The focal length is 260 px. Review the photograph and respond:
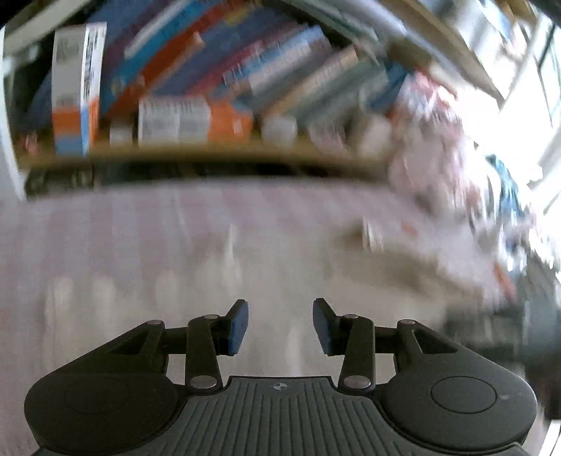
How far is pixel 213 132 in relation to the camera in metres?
0.301

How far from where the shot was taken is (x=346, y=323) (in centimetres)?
9.9

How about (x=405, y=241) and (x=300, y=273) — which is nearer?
(x=300, y=273)

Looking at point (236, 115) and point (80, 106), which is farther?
point (236, 115)

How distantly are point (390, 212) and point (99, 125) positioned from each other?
1.452 feet

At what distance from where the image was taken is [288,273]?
0.241 meters

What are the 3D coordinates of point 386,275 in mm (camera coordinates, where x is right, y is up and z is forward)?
(118, -39, 275)

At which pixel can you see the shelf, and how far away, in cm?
[210,150], 30.6 cm

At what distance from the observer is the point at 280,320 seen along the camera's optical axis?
0.205 m

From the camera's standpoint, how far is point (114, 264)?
0.614ft

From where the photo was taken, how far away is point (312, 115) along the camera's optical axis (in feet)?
1.301

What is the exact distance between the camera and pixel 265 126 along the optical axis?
0.344 m

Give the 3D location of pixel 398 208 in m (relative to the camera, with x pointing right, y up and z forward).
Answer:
(0.202, 0.055, 0.419)

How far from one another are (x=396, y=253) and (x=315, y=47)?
322 millimetres

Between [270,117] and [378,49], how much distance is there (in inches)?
11.36

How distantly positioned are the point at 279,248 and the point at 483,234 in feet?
1.668

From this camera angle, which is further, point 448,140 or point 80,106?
point 448,140

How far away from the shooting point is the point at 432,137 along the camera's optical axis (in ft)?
1.389
